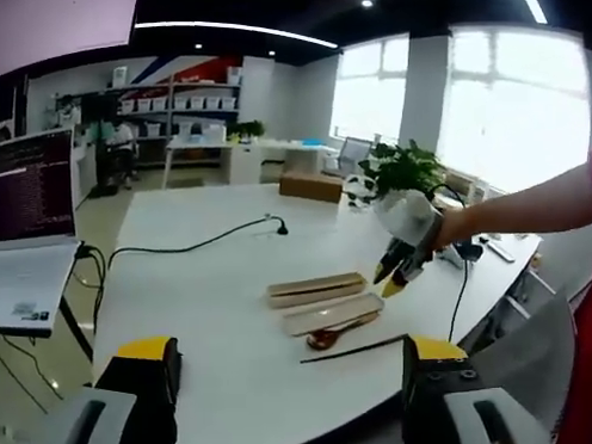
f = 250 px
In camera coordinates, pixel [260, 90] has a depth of 560 centimetres.
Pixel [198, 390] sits 30 centimetres from the camera.
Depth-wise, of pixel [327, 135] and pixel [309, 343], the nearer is pixel [309, 343].
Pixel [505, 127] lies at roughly 186 centimetres from the camera.
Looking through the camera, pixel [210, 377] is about 33 centimetres away.
